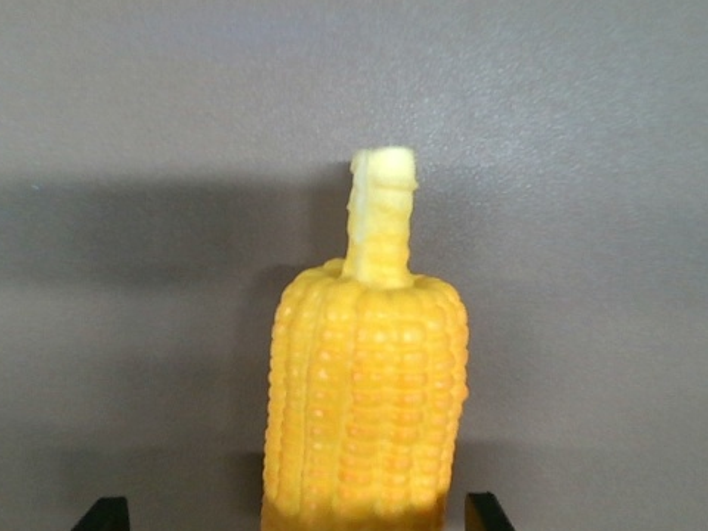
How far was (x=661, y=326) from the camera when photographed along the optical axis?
162 millimetres

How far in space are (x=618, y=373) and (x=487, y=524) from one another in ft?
0.209

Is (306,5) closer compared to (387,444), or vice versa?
(387,444)

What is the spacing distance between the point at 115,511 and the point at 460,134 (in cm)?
13.0

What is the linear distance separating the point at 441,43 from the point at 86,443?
0.496 feet

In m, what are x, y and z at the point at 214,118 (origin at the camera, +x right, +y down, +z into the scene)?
(-0.037, -0.039, 0.152)

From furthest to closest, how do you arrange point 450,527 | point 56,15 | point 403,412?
point 450,527 → point 56,15 → point 403,412

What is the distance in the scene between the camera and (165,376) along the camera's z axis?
16.2 centimetres

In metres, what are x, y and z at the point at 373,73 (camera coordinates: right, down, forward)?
(0.005, -0.050, 0.151)

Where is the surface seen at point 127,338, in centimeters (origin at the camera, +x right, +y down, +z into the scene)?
(-6.5, 2.1, 16.0)

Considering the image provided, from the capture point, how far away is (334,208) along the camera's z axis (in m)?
0.156

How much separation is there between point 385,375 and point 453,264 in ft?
0.165

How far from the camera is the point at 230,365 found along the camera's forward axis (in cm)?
16.2

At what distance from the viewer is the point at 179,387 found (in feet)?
0.534

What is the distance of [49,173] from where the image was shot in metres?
0.154

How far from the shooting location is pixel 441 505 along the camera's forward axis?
0.132m

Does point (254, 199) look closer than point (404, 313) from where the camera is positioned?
No

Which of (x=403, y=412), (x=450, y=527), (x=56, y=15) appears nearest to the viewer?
(x=403, y=412)

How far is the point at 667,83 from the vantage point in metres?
0.153

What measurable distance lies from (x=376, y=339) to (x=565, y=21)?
0.098m

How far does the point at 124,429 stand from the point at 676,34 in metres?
0.186

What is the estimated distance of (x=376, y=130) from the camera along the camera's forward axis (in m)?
0.153
